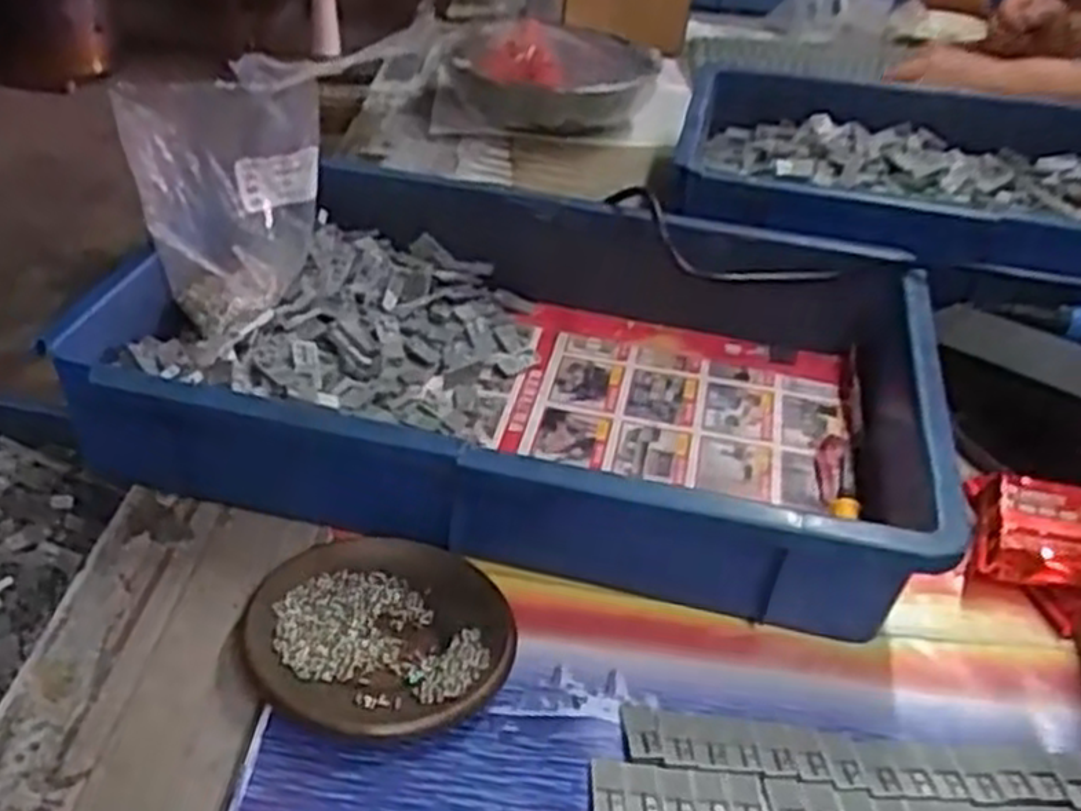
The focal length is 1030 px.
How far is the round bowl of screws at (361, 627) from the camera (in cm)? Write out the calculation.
Edges: (239, 634), (516, 634)
Real size ≈ 12.1 cm
Size in the image = 516 - 239 = 277 px
Distance = focal length * real size / size in the image = 1030 * 12.1 / 277 = 45.0 cm
